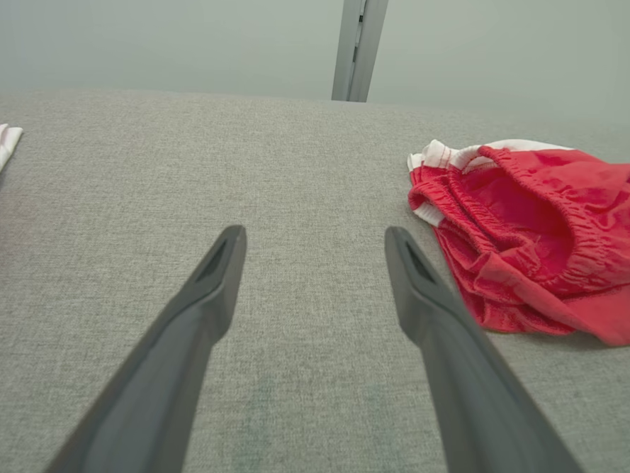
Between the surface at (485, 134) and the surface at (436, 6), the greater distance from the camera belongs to the surface at (436, 6).
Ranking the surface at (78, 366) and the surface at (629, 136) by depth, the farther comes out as the surface at (629, 136).
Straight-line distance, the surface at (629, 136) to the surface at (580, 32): 378 mm.
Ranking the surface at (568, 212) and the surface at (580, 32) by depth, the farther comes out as the surface at (580, 32).
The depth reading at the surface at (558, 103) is 753 mm.
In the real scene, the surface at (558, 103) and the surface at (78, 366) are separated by 947 mm, point to point.
